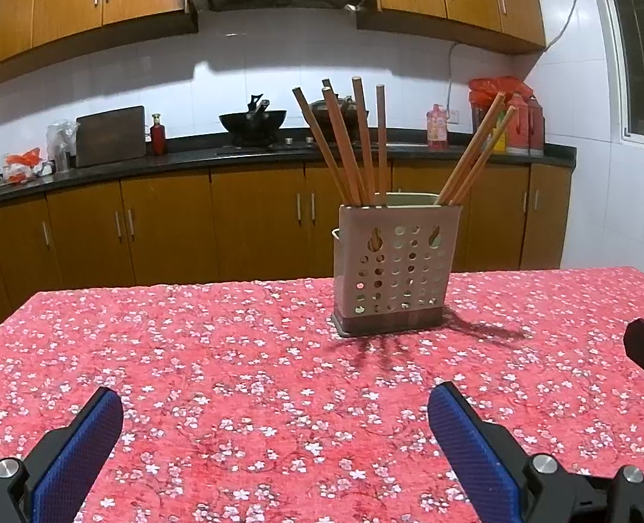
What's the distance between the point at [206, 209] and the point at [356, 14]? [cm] About 142.5 cm.
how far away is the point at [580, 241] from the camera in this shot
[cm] About 172.5 cm.
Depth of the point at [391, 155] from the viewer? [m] Its depth is about 1.509 m.
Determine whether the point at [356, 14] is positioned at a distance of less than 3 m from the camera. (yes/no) yes
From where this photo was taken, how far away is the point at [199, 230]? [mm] It's 1449 mm away.
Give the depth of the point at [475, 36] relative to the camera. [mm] Looks like 1750 mm.
